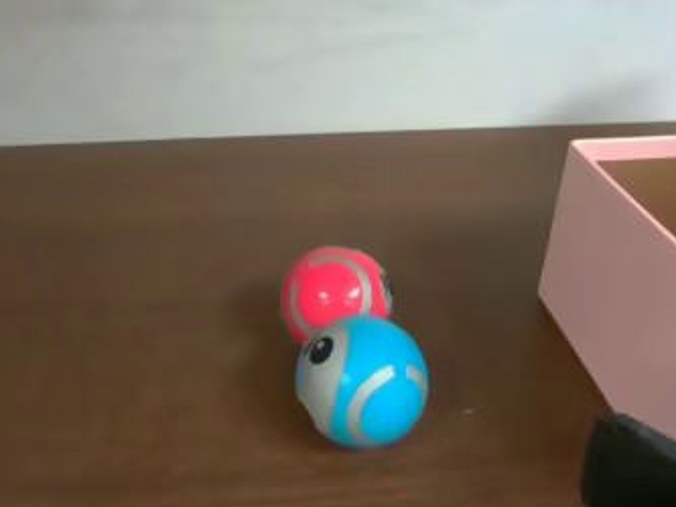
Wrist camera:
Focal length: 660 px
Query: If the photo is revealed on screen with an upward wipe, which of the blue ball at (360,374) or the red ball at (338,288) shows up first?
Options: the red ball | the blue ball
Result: the blue ball
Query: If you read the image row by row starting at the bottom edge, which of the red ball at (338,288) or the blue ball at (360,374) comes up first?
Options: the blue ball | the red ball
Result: the blue ball
